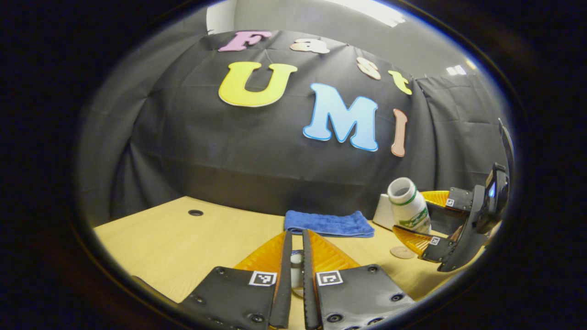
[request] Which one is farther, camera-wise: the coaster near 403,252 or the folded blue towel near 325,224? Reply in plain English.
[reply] Of the coaster near 403,252 and the folded blue towel near 325,224, the one with the larger depth is the folded blue towel.
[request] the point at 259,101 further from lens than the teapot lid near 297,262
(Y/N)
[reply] Y.
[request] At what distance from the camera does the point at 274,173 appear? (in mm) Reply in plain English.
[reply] From where the picture was taken, the point at 274,173 is about 573 mm away.
